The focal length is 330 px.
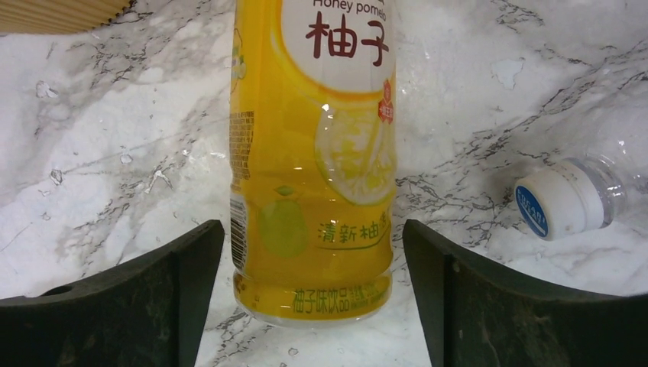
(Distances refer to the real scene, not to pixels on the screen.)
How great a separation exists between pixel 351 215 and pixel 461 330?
0.153ft

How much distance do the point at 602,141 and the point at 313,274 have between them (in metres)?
0.166

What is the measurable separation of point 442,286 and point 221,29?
0.152 meters

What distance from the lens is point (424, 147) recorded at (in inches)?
6.76

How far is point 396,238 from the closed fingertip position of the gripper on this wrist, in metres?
0.057

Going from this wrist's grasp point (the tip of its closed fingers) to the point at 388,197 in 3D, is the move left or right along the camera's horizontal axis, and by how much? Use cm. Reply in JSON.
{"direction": "right", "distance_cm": 3.0}

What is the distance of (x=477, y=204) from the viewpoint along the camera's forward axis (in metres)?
0.177

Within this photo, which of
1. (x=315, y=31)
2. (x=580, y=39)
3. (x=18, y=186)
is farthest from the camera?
(x=18, y=186)

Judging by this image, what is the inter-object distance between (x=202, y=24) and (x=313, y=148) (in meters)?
0.105

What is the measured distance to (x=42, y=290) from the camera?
0.194 metres

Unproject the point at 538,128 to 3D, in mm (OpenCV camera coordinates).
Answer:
(108, -29, 168)

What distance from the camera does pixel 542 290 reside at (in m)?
0.070

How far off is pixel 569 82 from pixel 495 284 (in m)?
0.141

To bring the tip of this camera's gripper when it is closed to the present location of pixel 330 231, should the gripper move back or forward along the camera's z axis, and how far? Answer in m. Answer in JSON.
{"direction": "back", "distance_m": 0.039}

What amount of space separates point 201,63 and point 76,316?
0.137 metres

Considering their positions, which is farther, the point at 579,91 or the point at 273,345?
the point at 273,345

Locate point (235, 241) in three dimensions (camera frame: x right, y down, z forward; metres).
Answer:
(-0.033, 0.020, 0.119)

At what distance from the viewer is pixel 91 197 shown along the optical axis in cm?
18.2

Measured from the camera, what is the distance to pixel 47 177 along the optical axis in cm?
18.0

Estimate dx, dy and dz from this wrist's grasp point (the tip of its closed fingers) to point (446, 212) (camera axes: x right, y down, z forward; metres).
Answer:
(0.072, -0.004, 0.029)

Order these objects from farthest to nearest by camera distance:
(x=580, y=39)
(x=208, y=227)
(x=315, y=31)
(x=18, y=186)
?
(x=18, y=186), (x=580, y=39), (x=208, y=227), (x=315, y=31)

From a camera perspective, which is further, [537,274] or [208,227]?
[537,274]

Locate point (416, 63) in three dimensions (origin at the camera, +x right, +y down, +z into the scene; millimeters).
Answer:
(45, -61, 163)

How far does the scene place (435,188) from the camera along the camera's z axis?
0.577 ft

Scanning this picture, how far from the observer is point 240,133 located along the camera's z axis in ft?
0.368

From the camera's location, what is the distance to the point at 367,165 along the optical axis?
0.369ft

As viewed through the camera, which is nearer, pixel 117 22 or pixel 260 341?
pixel 117 22
